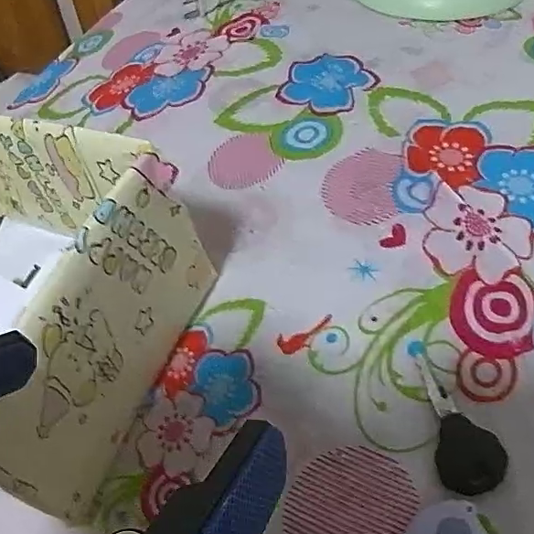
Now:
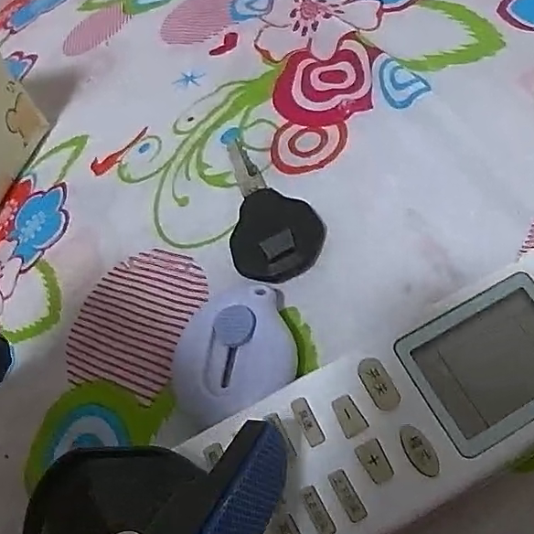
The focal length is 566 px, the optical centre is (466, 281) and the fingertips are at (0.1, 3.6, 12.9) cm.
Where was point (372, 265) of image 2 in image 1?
out of view
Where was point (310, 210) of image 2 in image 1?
[496, 441]
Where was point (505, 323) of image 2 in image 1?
out of view
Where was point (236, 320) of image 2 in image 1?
[455, 530]
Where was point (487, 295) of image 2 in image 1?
out of view
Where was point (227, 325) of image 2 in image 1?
[448, 532]
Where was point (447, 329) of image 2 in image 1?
out of view
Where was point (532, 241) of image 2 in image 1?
out of view
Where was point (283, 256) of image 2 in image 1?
[480, 477]
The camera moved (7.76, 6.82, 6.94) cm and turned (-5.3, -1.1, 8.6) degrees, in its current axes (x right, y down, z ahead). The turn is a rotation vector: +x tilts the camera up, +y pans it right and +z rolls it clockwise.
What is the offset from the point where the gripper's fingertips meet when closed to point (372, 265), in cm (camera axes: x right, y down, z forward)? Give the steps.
Same point in image 1: out of view, so can't triangulate
Estimated depth: about 17.0 cm
Right of the camera = (x - centre x) * depth / focal length = (372 - 466) * 17.0 / 566 = -2.8 cm
Down from the camera = (y - centre y) * depth / focal length = (265 - 281) * 17.0 / 566 = -0.5 cm
From the fingertips = (right, down, depth) - fingertips = (-2.8, -0.5, 17.0) - (0.1, 3.6, 12.9) = (-2.9, -4.1, 4.1) cm
Between the fingers? no
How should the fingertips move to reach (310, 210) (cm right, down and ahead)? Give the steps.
Same point in image 1: (496, 441)
Lens distortion: small
Corrected for the turn = (496, 441) rotated by (5.3, 1.1, -8.6) degrees = (525, 379)
Parallax in x = 525 - 310 = 215 px
Pixels from centre = 525 - 466 = 59 px
Depth = (focal length * move right - pixels from centre * move ahead) / parallax = (566 * 7.76 - 59 * 6.94) / 215 = (4392.16 - 409.46) / 215 = 3982.7 / 215 = 18.5 cm
Right of the camera: about -5.3 cm
Down from the camera: about -2.4 cm
From the fingertips = (right, down, depth) - fingertips = (-5.3, -2.4, 18.5) - (0.1, 3.6, 12.9) = (-5.4, -6.0, 5.6) cm
Between the fingers? no
